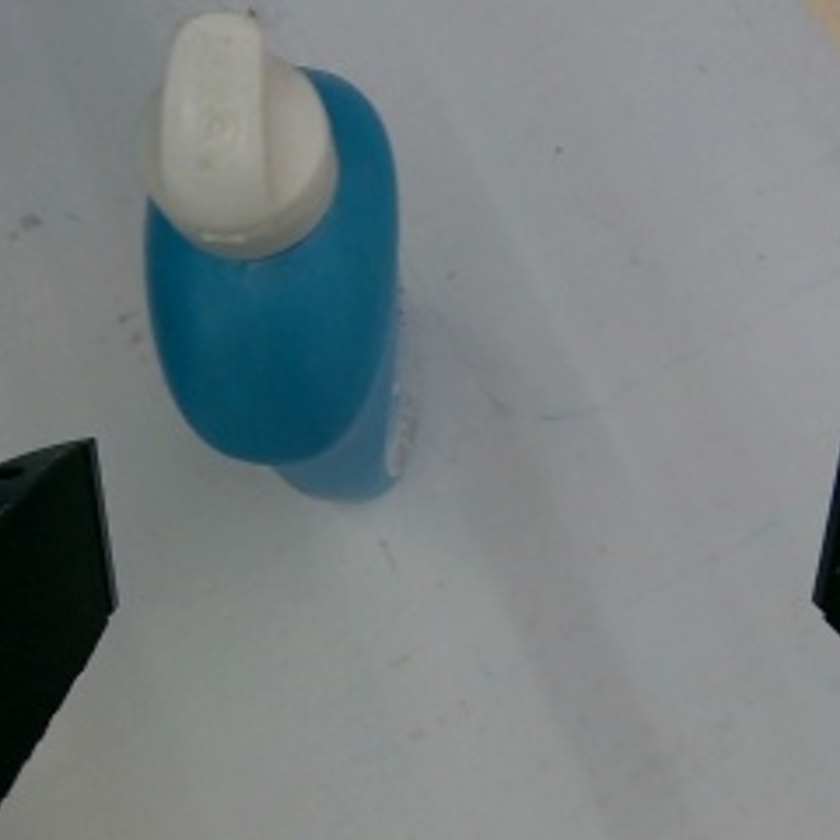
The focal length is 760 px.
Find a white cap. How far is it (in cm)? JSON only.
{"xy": [239, 148], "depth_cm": 11.6}
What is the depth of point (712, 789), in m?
0.280
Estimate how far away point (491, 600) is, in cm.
29.5
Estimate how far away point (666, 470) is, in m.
0.298
